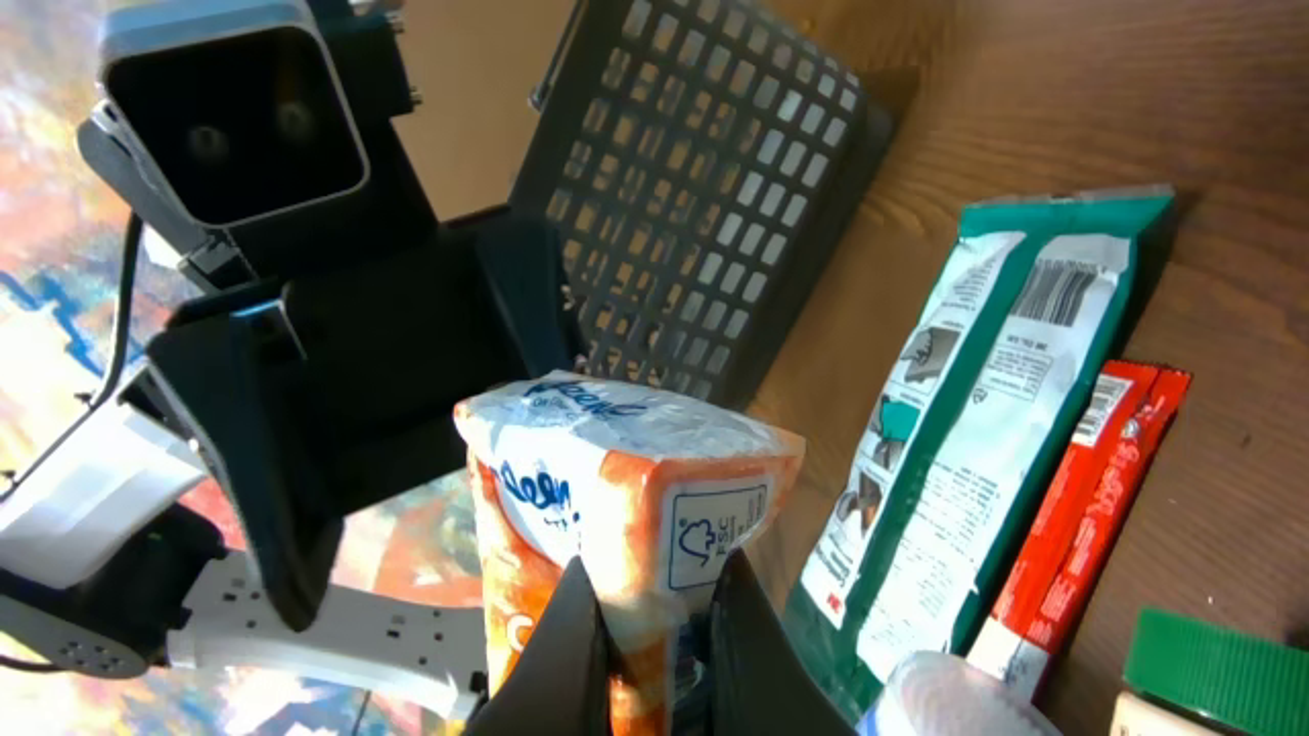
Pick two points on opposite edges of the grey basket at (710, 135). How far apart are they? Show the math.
True size ≈ 26.7 cm
Edge pixels: (540, 122), (824, 264)
Size in pixels = √((824 - 540)² + (264 - 122)²) = 318 px
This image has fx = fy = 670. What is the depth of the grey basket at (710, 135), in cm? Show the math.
Depth = focal length × true size / size in pixels = 670 × 26.7 / 318 = 56.3 cm
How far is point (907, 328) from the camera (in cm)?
44.0
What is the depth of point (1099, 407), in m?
0.276
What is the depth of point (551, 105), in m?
0.477
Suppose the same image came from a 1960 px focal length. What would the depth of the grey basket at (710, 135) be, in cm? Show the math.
Depth = focal length × true size / size in pixels = 1960 × 26.7 / 318 = 164.6 cm
